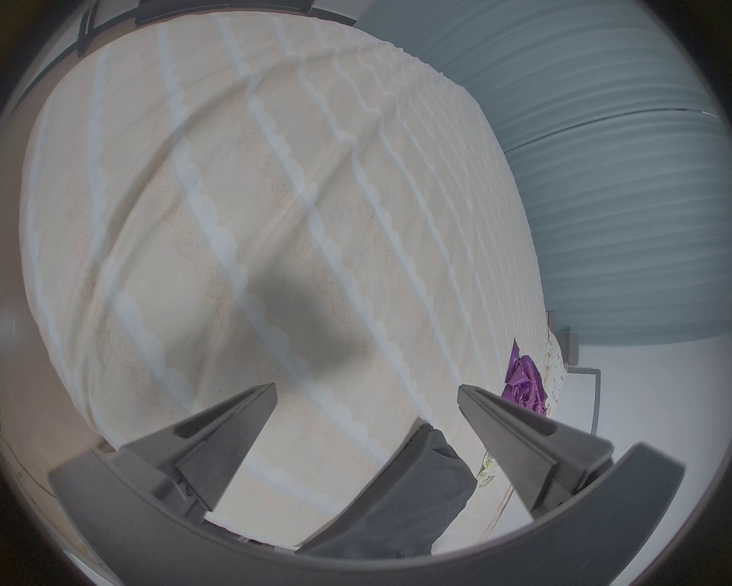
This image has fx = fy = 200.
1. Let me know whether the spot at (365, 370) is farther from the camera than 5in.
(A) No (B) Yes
B
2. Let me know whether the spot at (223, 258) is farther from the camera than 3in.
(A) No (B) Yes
B
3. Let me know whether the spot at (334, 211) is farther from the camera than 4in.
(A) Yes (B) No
A
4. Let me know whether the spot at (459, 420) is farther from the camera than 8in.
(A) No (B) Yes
B
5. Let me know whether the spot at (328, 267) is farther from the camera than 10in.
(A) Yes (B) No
B
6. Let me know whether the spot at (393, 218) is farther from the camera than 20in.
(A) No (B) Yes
A
